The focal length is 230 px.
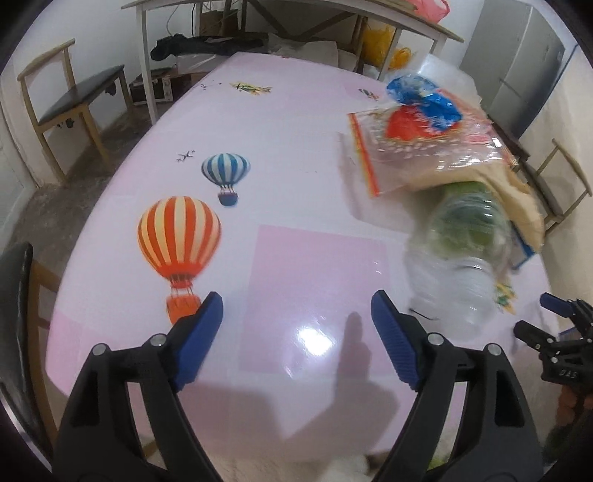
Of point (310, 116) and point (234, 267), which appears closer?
point (234, 267)

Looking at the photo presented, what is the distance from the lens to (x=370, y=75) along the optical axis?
1197mm

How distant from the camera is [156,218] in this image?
0.461 feet

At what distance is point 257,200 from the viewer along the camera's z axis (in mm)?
166

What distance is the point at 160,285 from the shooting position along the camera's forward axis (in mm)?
117

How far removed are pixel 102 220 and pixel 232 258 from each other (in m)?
0.116

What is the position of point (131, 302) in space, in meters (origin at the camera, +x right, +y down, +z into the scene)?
(-0.100, 0.040, 0.107)

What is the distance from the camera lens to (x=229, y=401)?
9.1cm

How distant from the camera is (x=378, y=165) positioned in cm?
16.2

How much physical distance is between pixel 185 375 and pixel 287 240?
0.347ft

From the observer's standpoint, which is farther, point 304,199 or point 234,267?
point 304,199

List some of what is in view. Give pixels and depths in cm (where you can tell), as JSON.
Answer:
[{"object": "green label", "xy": [472, 213], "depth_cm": 12.2}, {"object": "pink table", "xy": [304, 155], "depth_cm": 20.7}, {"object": "crumpled brown paper bag", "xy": [519, 200]}, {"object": "long white bench table", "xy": [296, 117], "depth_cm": 24.9}]

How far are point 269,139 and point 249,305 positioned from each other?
16.4 centimetres

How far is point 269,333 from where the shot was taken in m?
0.116

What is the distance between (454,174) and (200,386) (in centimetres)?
21.8

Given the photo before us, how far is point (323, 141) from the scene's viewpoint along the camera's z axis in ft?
0.746

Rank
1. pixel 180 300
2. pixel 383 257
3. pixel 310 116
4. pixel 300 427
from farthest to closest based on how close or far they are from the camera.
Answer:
pixel 310 116 → pixel 383 257 → pixel 180 300 → pixel 300 427

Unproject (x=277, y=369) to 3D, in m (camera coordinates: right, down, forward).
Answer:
(-0.010, 0.071, 0.106)
